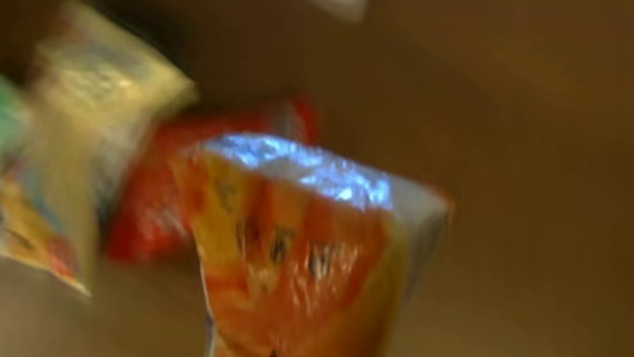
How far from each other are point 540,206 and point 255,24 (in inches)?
10.88

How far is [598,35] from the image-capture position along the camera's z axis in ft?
1.199

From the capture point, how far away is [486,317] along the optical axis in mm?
351

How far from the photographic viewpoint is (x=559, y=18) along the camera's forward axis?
369 millimetres

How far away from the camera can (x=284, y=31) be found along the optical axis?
384 millimetres

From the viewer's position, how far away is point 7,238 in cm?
31.9

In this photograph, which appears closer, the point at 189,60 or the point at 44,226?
the point at 44,226

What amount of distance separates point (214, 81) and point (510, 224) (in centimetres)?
26.7

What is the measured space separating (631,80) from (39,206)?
45.9cm

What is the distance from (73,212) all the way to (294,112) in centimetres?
18.2

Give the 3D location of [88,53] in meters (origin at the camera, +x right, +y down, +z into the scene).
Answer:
(-0.163, -0.089, 0.330)

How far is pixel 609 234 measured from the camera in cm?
35.0

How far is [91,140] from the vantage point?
1.119 ft

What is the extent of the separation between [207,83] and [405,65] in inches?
6.47

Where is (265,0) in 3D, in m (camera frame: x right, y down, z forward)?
(-0.043, -0.149, 0.387)

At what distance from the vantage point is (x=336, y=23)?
15.01 inches

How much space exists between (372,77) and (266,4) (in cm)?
10.9

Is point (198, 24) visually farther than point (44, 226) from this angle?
Yes

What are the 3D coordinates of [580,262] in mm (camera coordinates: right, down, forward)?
(207, 66, 350)

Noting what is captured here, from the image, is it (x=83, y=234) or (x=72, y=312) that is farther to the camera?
(x=72, y=312)

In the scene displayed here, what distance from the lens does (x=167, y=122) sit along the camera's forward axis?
379mm
